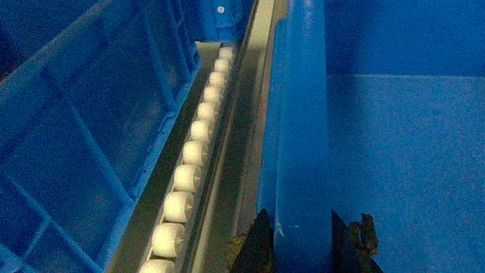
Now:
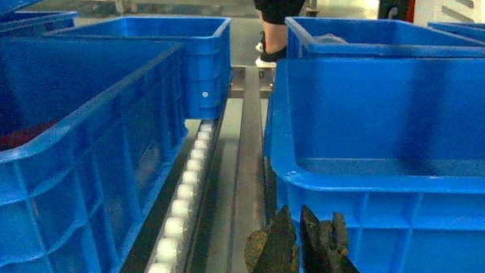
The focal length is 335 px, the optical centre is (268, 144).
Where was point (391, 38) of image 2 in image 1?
out of view
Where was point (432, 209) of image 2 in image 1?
out of view
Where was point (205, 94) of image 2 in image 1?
[220, 9]
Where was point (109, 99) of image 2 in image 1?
[27, 78]
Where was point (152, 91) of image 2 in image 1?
[129, 29]
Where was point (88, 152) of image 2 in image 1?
out of view
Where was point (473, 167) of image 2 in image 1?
out of view
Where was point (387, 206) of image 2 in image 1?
out of view
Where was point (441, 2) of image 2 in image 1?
out of view
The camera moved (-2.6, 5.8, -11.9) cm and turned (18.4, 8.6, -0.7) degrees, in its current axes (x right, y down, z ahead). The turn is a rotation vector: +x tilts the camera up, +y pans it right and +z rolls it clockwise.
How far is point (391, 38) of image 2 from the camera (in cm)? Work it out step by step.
Same point in image 1: out of view, so can't triangulate
Depth by eye ≈ 99.6 cm
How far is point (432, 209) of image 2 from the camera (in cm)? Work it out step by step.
Same point in image 1: out of view, so can't triangulate
Depth by eye ≈ 18.9 cm
